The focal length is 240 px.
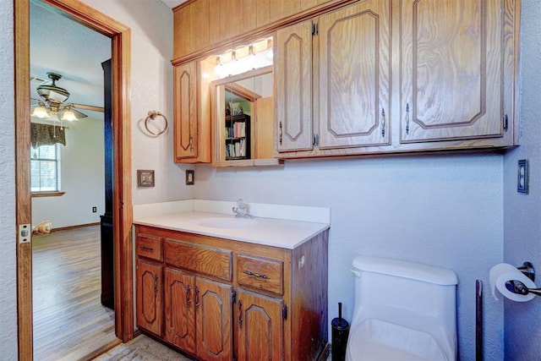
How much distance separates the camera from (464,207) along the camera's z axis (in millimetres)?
1262

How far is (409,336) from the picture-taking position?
1125 mm

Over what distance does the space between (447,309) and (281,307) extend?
30.7 inches

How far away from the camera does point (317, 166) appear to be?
1.67m

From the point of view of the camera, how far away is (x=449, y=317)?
1.13m

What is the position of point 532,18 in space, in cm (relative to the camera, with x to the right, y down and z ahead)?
(96, -60, 89)

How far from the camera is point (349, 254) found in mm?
1552

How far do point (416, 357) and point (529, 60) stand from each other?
125cm

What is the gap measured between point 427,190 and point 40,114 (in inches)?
175

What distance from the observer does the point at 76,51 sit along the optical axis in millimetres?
2525

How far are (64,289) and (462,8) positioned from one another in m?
3.79

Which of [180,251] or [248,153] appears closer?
[180,251]

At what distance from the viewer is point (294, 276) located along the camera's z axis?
117 cm

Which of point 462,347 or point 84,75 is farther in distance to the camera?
point 84,75

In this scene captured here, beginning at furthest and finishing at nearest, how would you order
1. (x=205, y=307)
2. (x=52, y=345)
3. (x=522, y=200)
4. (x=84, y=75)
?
(x=84, y=75) > (x=52, y=345) > (x=205, y=307) > (x=522, y=200)

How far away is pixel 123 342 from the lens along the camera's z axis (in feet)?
5.64

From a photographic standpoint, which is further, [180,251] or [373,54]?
[180,251]

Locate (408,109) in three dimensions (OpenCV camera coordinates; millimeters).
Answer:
(673, -346, 1173)

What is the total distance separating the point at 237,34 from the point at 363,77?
973mm

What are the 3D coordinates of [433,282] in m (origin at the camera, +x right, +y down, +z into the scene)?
(0.78, 0.49, 1.16)

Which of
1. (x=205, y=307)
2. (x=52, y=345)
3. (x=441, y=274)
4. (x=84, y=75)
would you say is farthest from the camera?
(x=84, y=75)

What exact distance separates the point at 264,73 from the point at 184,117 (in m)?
0.77

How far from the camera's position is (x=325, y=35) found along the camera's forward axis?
1374mm
